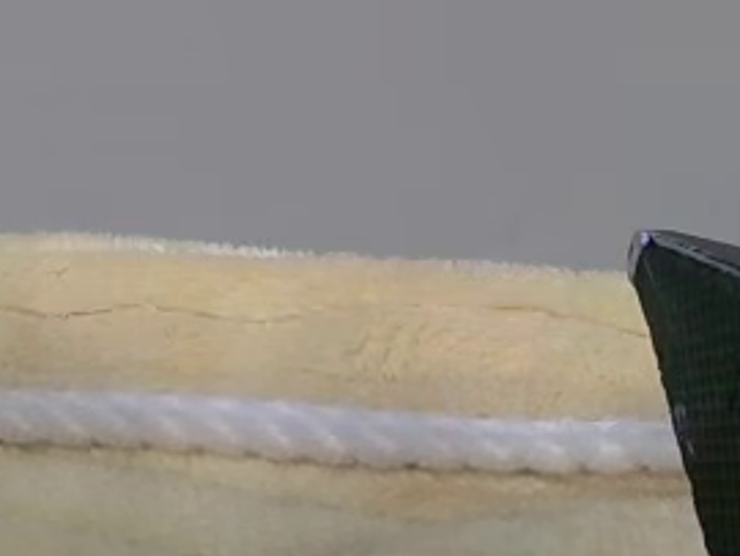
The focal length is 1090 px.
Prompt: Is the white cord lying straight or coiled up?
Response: It is lying nearly straight, with only a slight slope.

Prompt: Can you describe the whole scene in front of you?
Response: A pale yellowish material with a slightly fuzzy top edge stretches across the view, with a twisted white cord running along it. A dark, tapered gripper finger reaches in at the right, and the background above is plain grey.

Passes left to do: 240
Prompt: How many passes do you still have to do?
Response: 240 passes

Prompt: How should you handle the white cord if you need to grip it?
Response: Close on it gently and avoid snagging or tearing the pale material it lies against.

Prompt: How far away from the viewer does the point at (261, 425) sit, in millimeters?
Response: 162

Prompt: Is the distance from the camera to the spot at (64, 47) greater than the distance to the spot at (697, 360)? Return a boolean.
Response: True

